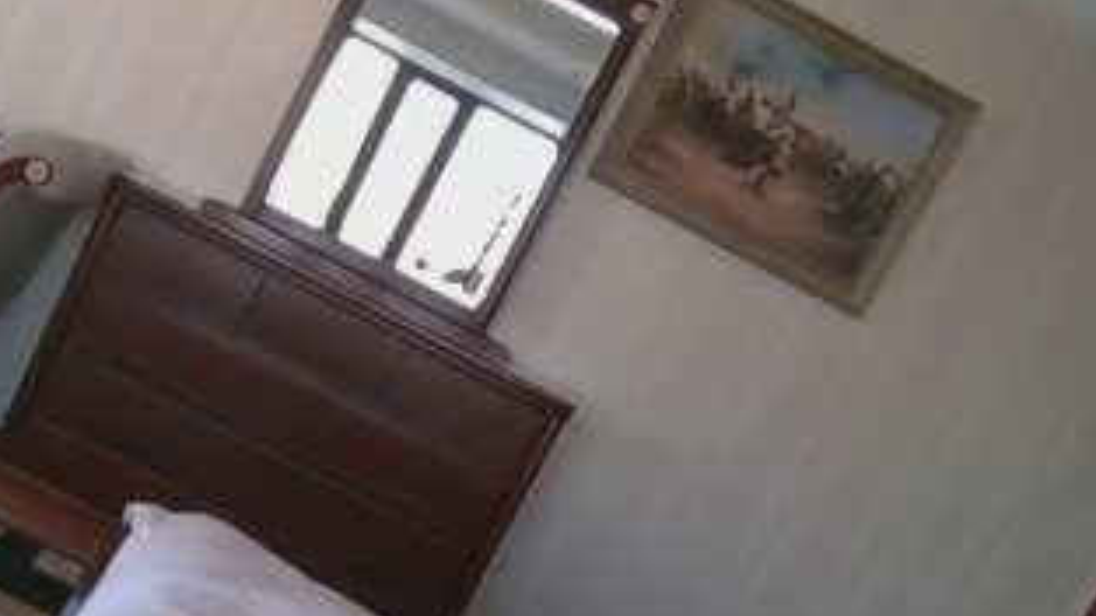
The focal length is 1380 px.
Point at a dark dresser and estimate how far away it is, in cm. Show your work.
Pixel: (229, 376)
Opposite edges: (60, 305), (505, 528)
Size in pixels = √((505 − 60)² + (528 − 305)²) = 498 px
Physical size ≈ 112.1 cm
Depth = focal length × physical size / size in pixels = 1380 × 112.1 / 498 = 310.6 cm
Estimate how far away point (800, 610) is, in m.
3.678
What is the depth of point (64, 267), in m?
3.477
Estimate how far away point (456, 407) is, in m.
3.120
